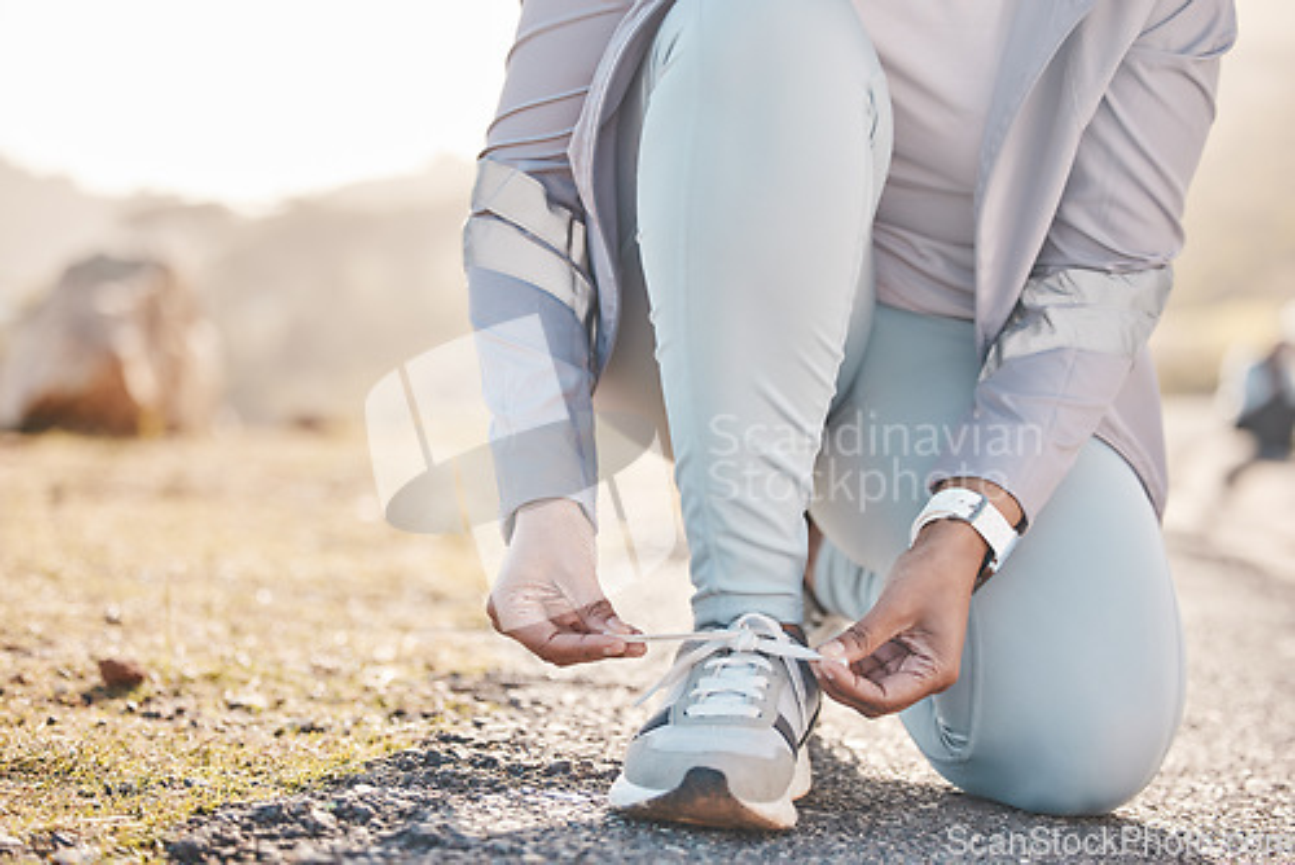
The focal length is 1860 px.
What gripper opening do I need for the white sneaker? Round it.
4 inches
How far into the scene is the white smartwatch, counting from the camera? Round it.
44 inches
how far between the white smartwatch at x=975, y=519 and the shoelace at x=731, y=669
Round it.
7 inches
